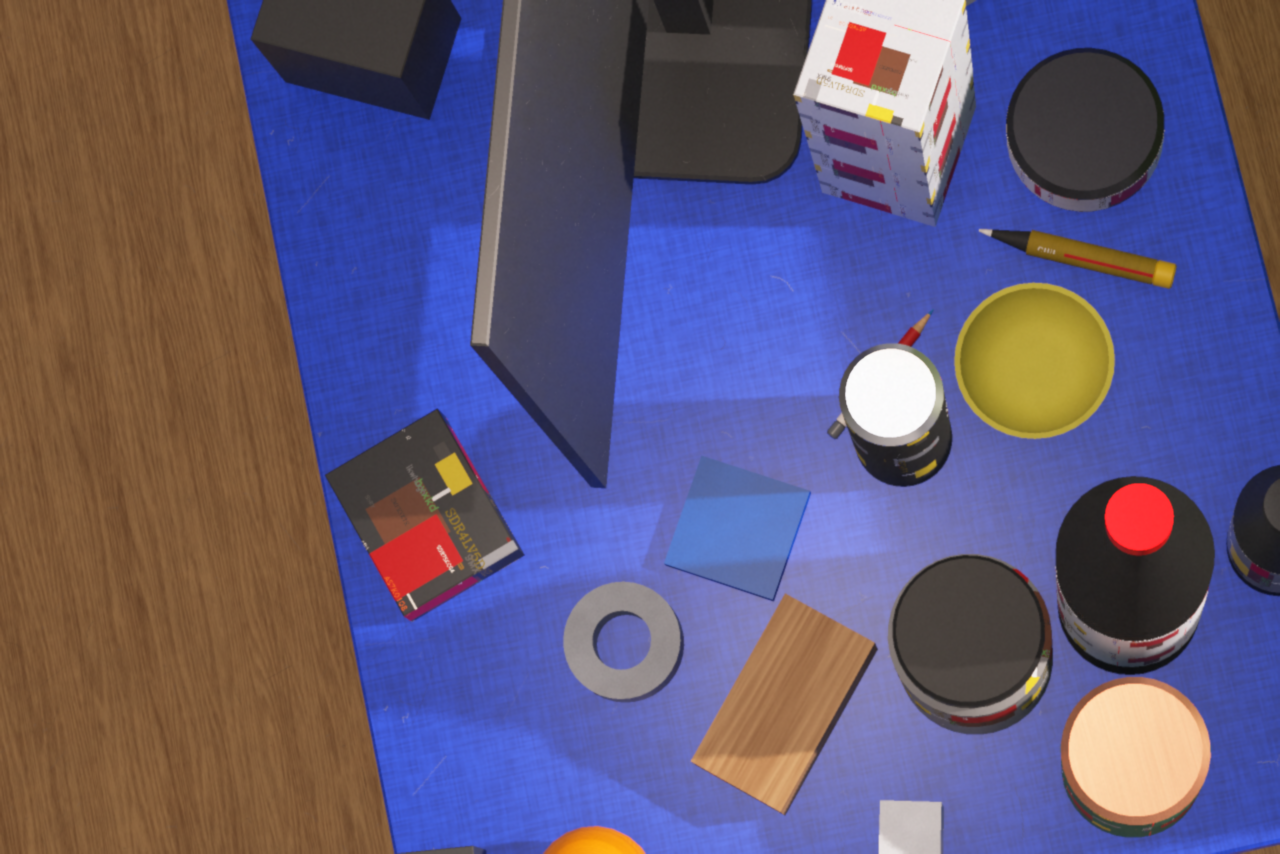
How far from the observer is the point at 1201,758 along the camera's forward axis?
1.68 meters

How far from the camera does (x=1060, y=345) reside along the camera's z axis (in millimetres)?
1831

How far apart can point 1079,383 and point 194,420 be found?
120.1 cm

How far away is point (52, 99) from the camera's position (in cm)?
292.5

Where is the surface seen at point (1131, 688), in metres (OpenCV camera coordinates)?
(0.245, 0.131, 1.687)

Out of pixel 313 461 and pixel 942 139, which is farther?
pixel 313 461

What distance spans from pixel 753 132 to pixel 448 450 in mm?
244

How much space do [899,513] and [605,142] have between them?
278 millimetres

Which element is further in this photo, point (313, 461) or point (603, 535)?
point (313, 461)

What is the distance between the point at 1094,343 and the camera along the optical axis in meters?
1.82

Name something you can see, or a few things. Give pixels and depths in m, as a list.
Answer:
- bowl [1034,360]: 1.831 m
- can [896,414]: 1.703 m

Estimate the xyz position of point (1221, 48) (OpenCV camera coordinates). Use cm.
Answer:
(48.2, -31.4, 280.3)

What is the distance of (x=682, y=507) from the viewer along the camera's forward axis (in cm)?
184.5

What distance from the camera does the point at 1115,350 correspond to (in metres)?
1.83

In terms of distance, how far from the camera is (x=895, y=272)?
6.082ft

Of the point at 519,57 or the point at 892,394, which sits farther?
the point at 892,394

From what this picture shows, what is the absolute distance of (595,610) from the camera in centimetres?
182.1

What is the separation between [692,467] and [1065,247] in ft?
0.77
